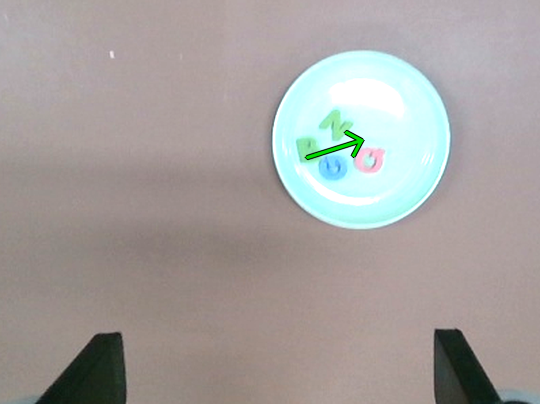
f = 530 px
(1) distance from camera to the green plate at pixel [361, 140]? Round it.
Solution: about 61 cm
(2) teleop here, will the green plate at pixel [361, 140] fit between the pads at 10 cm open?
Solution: no
